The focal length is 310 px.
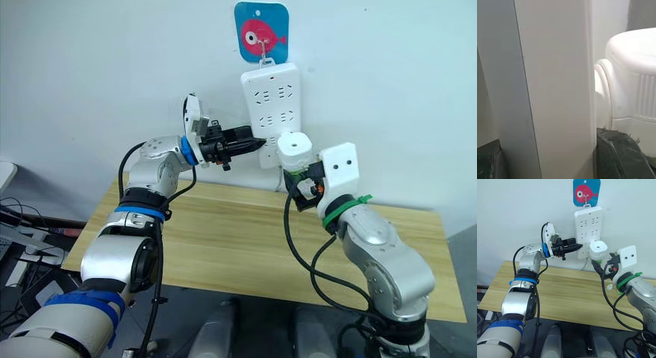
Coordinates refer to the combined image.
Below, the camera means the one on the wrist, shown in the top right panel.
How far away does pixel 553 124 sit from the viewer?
79 millimetres

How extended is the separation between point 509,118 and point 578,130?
18 millimetres

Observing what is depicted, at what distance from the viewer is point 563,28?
7.3 cm

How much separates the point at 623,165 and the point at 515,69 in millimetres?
34

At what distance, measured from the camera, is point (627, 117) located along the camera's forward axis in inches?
4.14

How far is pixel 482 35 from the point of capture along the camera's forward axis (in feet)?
0.248

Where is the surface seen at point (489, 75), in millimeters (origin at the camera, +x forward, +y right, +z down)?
(79, -20, -4)

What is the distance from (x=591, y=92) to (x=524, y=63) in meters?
0.019

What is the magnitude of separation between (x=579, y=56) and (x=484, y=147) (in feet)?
0.125

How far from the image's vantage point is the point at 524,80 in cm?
7.4

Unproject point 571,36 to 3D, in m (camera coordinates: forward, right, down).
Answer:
(0.075, 0.001, -0.012)

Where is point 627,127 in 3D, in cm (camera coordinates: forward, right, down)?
(10.6, 2.0, 1.3)

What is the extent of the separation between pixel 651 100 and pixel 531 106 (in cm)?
4.1

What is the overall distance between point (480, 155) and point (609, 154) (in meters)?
0.034

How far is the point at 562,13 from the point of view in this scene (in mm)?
72

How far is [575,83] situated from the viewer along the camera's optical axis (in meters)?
0.078

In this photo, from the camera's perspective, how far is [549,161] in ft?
0.271

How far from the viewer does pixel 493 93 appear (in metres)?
0.081
